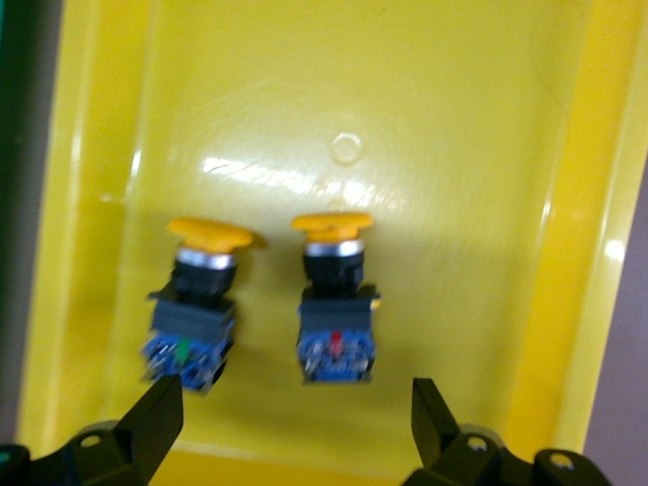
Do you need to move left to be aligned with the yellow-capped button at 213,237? yes
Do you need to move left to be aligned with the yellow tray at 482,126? no
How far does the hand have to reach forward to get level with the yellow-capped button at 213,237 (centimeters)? 2.2 cm
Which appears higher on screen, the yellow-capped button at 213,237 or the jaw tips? the yellow-capped button at 213,237
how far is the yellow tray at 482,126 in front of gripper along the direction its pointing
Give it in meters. 0.049 m
